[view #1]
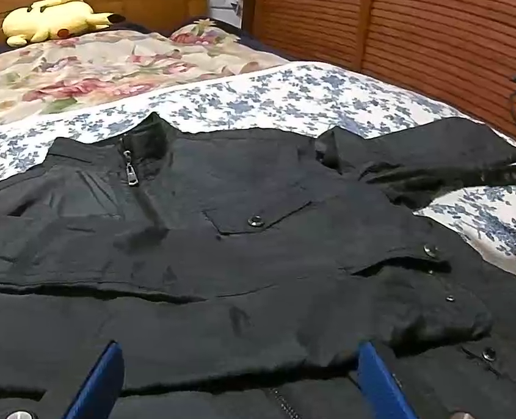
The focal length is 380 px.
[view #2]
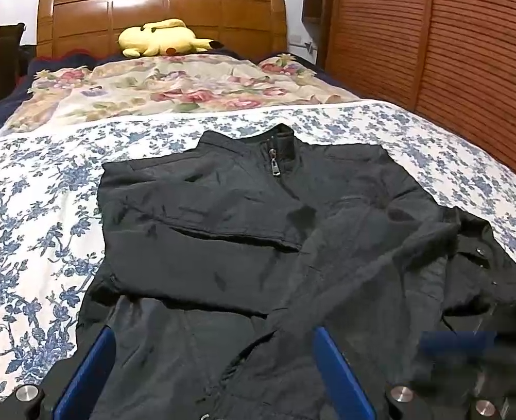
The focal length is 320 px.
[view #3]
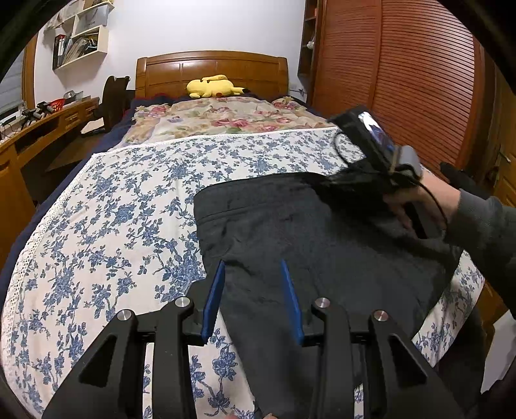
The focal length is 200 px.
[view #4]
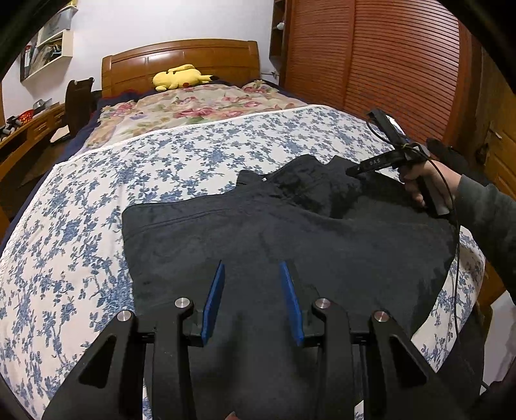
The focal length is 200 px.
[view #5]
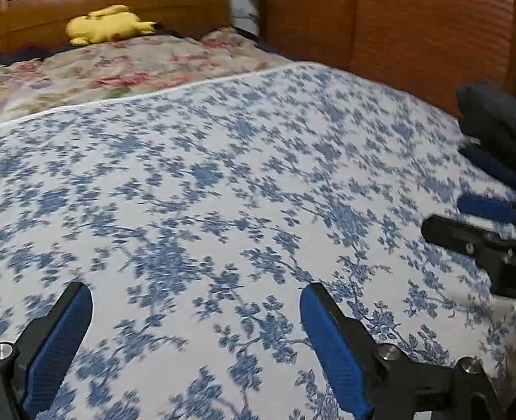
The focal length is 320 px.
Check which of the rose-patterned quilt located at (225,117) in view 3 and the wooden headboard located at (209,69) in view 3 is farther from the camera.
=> wooden headboard
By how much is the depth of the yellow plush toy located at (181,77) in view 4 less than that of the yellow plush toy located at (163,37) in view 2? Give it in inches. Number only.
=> 7.5
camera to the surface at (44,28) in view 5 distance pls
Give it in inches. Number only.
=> 46.6
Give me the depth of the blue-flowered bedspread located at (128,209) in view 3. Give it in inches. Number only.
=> 13.2
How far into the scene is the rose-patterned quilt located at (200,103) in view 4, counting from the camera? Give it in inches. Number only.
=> 38.7
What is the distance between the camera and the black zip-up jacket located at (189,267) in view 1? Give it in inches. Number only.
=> 10.9
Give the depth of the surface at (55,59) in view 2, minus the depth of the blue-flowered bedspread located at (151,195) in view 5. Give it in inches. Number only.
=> 30.6
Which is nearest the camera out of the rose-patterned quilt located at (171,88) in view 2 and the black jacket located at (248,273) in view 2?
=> black jacket
